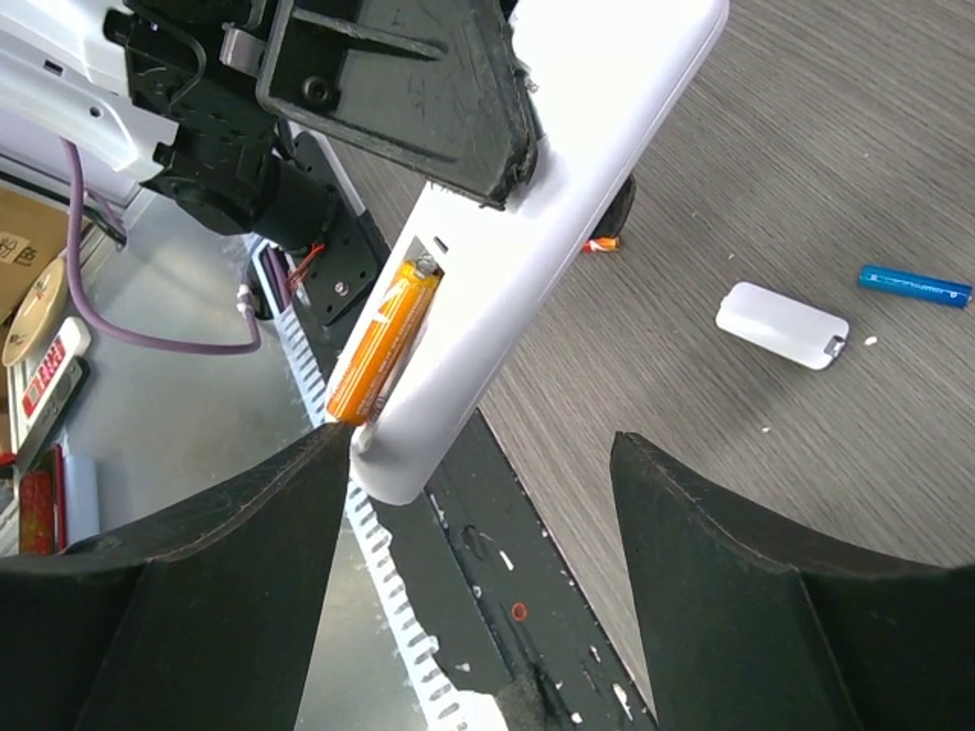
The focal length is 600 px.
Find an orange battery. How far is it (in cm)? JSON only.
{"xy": [404, 305], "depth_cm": 14.2}
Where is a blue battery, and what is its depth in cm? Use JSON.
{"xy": [875, 277], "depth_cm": 26.9}
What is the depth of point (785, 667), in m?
0.064
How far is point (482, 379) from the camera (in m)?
0.139
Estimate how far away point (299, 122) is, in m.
0.142
